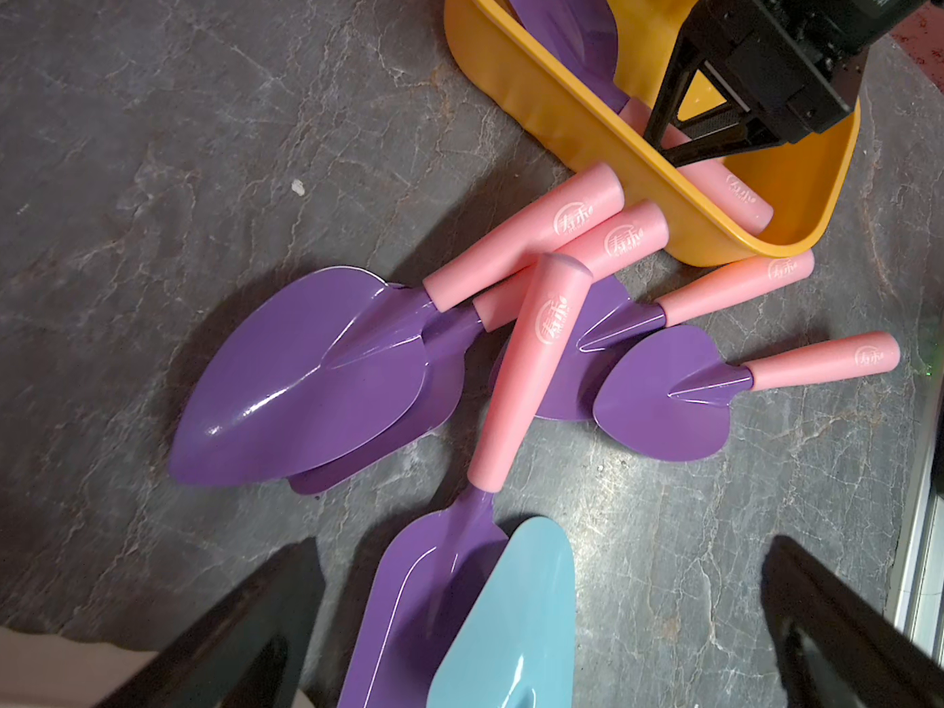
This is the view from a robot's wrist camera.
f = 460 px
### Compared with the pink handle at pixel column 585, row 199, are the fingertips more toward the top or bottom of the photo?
The fingertips are closer to the bottom edge than the pink handle at pixel column 585, row 199.

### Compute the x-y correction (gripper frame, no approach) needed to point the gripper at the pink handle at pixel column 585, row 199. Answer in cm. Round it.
In the gripper's own frame, pointing the fingers straight at the pink handle at pixel column 585, row 199 calls for a shift of 2 centimeters to the right and 3 centimeters up.

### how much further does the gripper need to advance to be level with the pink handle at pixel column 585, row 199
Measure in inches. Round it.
Projected onto the approach axis, the distance from the fingertips to the pink handle at pixel column 585, row 199 comes to 6 inches.

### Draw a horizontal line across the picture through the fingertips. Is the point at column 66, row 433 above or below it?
The point at column 66, row 433 appears above the fingertips in the picture.

